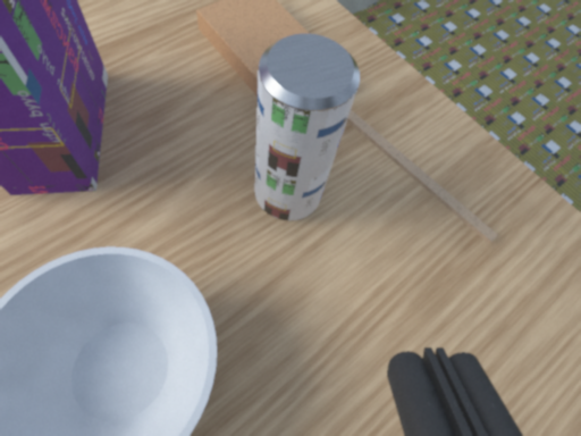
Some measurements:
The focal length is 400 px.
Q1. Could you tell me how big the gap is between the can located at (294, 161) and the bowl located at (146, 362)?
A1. 0.082 m

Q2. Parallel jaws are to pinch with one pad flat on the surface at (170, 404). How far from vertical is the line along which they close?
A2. 52 degrees

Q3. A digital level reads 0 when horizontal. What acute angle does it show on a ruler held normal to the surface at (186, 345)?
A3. 36 degrees

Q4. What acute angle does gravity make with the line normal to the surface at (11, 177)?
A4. 90 degrees

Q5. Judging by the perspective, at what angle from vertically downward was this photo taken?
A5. 27 degrees

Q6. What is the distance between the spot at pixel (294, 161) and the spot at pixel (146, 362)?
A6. 0.156 m

